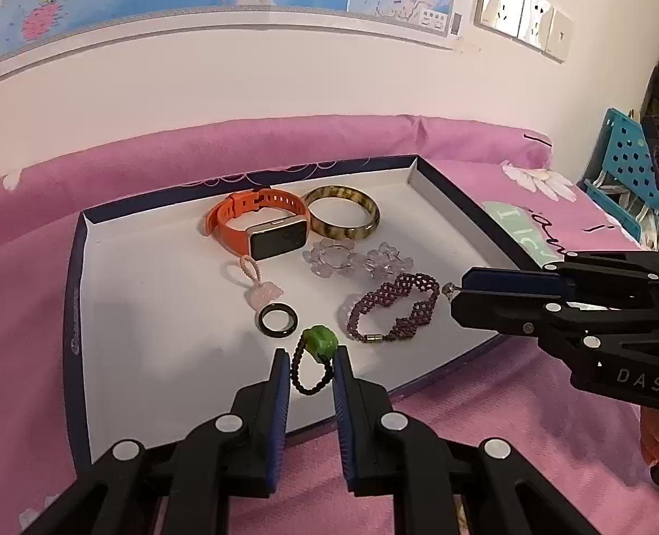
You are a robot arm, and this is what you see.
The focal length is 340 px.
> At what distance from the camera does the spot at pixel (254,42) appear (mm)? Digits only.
248
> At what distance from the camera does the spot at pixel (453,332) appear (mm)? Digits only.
202
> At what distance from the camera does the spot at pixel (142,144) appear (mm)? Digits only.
251
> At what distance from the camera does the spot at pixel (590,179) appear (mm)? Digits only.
692
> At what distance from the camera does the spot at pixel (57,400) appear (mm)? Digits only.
127
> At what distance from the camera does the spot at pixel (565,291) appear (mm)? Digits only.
137
